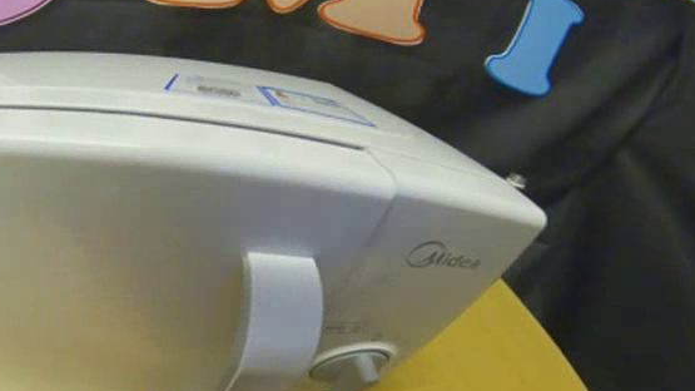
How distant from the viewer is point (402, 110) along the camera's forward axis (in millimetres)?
562

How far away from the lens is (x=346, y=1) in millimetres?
469

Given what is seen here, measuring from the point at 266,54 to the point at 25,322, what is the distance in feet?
1.484

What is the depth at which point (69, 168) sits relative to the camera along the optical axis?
8.7cm

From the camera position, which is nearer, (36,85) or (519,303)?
(36,85)

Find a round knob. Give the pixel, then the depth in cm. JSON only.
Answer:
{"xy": [353, 364], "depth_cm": 17.4}

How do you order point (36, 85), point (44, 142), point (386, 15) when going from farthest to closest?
point (386, 15) > point (36, 85) > point (44, 142)

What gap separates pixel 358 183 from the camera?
0.122 meters

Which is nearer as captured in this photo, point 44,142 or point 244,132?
point 44,142

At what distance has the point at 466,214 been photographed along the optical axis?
142mm

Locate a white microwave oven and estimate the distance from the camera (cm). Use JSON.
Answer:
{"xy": [40, 270], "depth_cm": 10.2}

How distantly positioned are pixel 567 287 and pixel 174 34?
2.951 feet

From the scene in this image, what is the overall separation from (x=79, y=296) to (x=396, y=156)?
13.1 centimetres

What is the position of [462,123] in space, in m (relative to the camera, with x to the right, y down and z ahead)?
(0.183, -0.130, 0.600)

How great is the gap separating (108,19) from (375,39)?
0.337 metres

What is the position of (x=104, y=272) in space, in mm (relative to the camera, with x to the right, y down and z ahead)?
(-79, 27, 111)

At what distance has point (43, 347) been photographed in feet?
0.402

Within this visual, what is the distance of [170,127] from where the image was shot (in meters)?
0.110

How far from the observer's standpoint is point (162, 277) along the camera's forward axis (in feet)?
0.391
